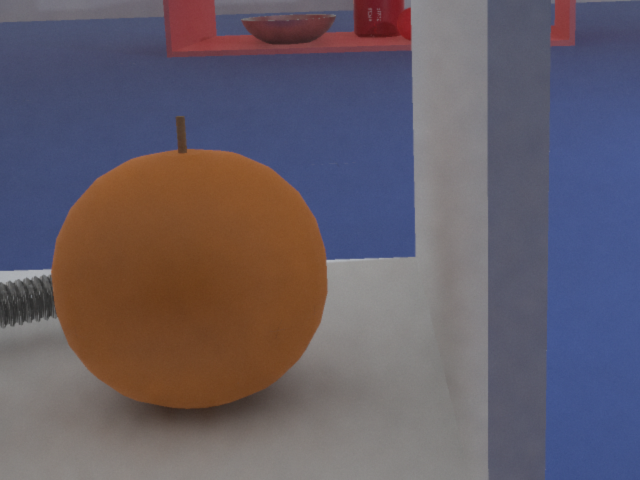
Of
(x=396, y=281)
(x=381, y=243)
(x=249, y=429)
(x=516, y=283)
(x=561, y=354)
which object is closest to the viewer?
(x=516, y=283)

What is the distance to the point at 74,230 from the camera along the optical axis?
0.966 feet

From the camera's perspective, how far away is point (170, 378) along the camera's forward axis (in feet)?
0.94

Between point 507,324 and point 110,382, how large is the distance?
0.408ft

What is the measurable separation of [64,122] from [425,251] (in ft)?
2.10

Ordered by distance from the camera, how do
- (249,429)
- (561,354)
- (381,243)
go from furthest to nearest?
1. (381,243)
2. (561,354)
3. (249,429)

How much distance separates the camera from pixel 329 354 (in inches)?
13.92

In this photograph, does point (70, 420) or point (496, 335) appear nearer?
point (496, 335)

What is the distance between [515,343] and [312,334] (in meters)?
0.10

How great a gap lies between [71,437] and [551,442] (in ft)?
0.44

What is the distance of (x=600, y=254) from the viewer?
496 mm

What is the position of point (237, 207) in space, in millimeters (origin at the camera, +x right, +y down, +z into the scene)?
(-22, -9, 287)

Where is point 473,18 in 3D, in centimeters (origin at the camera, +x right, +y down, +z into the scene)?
(3.2, -4.6, 22.8)

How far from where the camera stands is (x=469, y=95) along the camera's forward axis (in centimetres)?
24.1

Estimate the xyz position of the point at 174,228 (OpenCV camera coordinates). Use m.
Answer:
(-0.037, -0.003, 0.281)

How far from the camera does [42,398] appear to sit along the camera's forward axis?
0.33m

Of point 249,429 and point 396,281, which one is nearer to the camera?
point 249,429

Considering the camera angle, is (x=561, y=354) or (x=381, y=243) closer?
(x=561, y=354)

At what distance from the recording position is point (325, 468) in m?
0.28

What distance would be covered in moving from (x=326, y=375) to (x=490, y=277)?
0.413ft

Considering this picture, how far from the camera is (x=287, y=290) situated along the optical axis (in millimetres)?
291

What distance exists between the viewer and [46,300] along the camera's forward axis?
36.7 centimetres

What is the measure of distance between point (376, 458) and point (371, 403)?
0.04 meters
